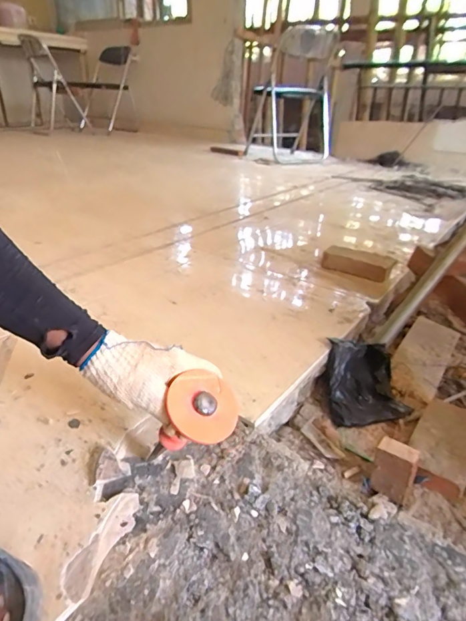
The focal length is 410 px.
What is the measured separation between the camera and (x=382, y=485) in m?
0.570

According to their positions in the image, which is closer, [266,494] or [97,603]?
[97,603]

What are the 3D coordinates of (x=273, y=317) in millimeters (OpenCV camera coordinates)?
(85, 15, 852)

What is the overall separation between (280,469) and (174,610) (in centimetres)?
19.9

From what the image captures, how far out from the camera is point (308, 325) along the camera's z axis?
822mm

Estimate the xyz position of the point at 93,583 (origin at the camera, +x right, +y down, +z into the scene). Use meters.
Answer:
(-0.134, 0.263, 0.391)

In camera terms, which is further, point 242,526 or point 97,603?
point 242,526

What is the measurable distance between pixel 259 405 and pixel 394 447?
19.5cm

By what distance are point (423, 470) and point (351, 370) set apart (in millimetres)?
224

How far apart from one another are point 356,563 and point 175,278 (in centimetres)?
76.5

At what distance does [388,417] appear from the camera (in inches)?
27.26

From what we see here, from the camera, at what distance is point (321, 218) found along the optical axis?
1.556m

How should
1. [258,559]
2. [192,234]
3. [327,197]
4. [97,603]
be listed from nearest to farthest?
[97,603] < [258,559] < [192,234] < [327,197]

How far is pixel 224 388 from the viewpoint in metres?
0.432

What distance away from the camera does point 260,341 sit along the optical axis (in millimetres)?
781

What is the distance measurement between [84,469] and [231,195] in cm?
190.6

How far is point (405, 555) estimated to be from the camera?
42.7 cm

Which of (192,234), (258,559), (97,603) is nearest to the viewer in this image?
(97,603)

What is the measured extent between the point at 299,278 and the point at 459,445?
1.792 ft

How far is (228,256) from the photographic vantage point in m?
1.161

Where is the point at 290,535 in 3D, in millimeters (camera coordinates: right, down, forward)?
(63, 248, 445)

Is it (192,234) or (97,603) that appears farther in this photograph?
(192,234)

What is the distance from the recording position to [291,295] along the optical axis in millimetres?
965
